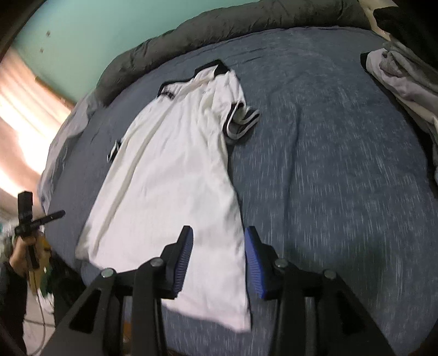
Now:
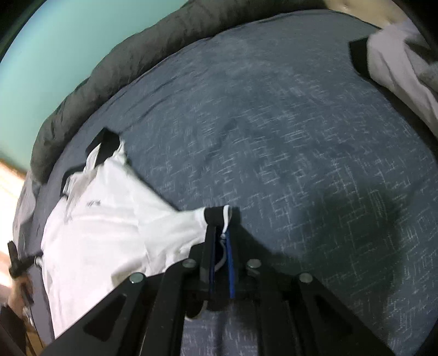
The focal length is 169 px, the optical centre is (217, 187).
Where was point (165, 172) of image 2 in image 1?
[269, 82]
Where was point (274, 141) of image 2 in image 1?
[319, 80]
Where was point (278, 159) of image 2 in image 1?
[320, 85]
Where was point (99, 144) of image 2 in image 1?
[215, 65]
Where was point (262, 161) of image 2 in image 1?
[314, 84]
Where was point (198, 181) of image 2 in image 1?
[288, 86]
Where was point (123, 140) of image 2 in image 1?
[233, 69]
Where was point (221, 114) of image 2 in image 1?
[297, 69]
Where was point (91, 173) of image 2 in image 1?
[211, 77]
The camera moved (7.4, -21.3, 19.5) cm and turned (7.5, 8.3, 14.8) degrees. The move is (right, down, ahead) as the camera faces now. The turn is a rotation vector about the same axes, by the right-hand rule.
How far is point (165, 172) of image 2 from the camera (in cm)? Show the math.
Same point in image 1: (269, 82)
Lens distortion: too large to triangulate
Depth ≈ 19.3 cm
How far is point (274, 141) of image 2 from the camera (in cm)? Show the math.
Same point in image 1: (319, 80)
Lens distortion: too large to triangulate
Depth ≈ 14.8 cm
